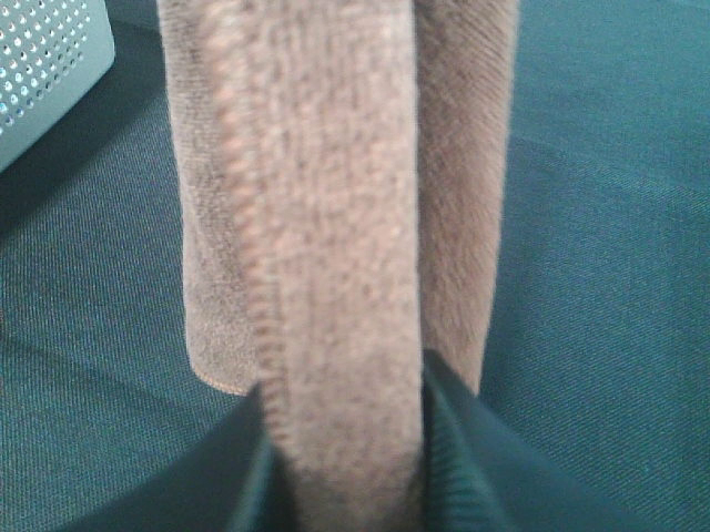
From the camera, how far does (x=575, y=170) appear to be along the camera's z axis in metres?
0.361

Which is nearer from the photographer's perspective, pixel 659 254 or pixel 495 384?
pixel 495 384

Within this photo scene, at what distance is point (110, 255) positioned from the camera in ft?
1.033

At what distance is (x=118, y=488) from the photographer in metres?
0.246

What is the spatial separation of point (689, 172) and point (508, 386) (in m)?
0.209

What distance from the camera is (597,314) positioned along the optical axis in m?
0.298

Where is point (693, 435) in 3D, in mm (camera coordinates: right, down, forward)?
(159, 88, 263)

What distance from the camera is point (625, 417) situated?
0.266 metres

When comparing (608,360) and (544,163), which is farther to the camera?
(544,163)

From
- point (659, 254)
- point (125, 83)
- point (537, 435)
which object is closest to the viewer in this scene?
point (537, 435)

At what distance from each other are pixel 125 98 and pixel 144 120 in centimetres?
2.5

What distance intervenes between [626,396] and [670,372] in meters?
0.030

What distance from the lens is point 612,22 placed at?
0.463m

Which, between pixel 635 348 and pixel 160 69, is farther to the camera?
pixel 160 69

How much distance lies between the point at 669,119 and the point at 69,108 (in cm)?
41.1

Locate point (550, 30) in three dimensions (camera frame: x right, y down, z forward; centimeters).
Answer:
(15.8, -17.5, 45.1)

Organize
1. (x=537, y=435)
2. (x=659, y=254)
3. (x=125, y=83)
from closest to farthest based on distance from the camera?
(x=537, y=435)
(x=659, y=254)
(x=125, y=83)

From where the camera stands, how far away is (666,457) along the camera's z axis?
256 millimetres

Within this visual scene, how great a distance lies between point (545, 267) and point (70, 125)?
311mm

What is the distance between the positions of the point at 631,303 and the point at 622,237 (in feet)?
0.150

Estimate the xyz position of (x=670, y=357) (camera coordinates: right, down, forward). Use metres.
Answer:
(0.161, 0.056, 0.286)

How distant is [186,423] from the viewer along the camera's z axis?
0.268 meters

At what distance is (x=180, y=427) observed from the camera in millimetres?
267
